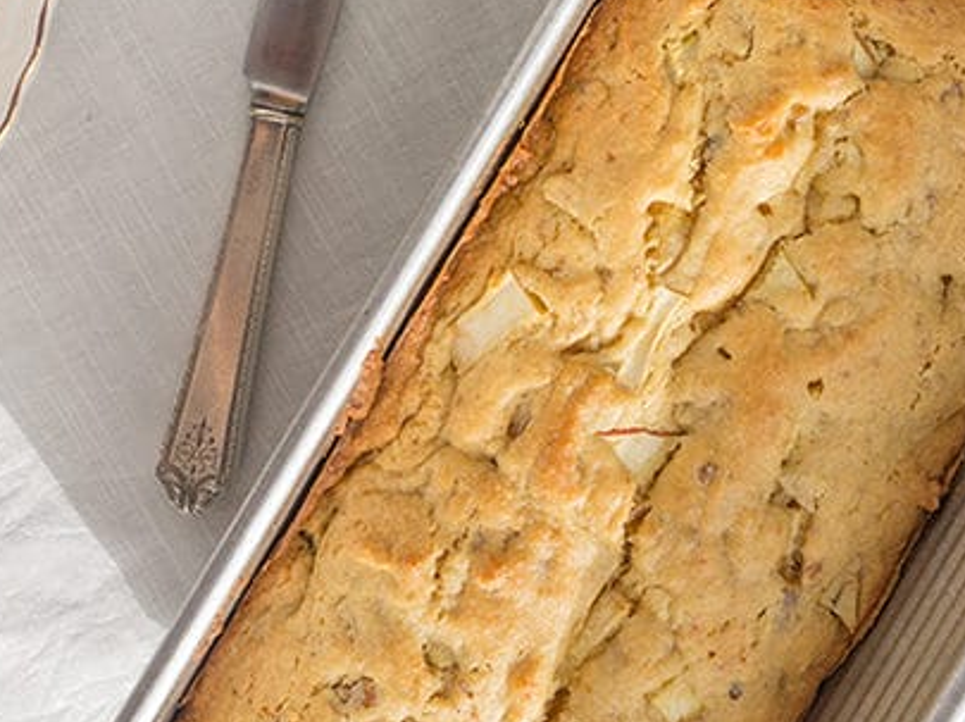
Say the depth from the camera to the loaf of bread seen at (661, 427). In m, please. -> ~0.525 m.
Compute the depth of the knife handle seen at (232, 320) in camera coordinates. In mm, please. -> ~580 mm.
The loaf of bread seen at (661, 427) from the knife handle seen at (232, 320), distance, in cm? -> ~10.7 cm.
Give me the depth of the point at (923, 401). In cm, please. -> ~52.8 cm.
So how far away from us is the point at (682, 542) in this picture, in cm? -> ~51.9 cm.
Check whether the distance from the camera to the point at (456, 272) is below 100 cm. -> Yes.
